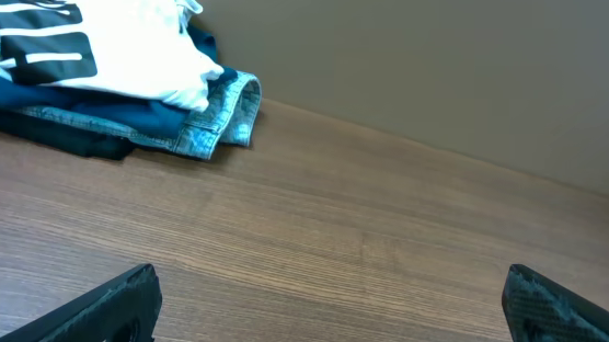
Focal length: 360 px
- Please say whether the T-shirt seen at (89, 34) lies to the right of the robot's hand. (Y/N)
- N
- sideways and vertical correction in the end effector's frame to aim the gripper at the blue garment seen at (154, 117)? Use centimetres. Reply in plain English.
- Aligning the claw with the blue garment seen at (154, 117) in the gripper frame takes 18.5 cm left and 5.2 cm down.
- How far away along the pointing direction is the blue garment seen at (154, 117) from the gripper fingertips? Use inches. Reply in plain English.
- Projected onto the approach axis, the distance from the fingertips to the blue garment seen at (154, 117) comes to 10.7 in.
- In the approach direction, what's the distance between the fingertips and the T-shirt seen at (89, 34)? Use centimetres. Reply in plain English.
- The fingertips would come level with the T-shirt seen at (89, 34) after a forward move of 30.2 cm.
